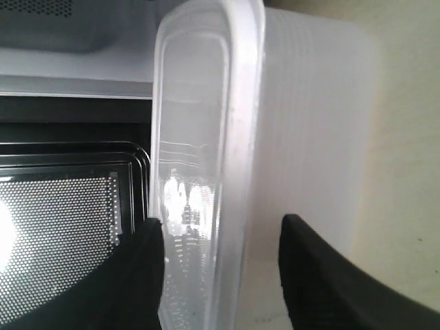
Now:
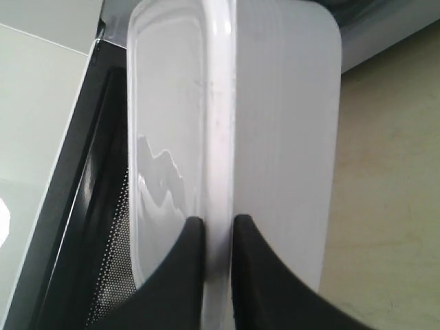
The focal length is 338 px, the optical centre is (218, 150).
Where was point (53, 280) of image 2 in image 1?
out of view
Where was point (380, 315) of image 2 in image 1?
out of view
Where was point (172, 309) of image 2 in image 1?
on the gripper
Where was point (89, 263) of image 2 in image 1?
out of view
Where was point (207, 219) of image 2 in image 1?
moved
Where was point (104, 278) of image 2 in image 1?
out of view
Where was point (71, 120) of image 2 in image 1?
out of view
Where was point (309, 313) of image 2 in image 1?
on the gripper
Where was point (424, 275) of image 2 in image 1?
out of view
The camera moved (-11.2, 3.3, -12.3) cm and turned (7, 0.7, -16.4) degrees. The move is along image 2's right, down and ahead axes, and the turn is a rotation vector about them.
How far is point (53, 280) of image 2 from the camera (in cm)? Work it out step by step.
In image 1: out of view, so can't triangulate
Depth by eye: about 28.3 cm
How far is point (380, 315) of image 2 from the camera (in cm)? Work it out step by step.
In image 1: out of view, so can't triangulate
Depth by eye: about 26.5 cm
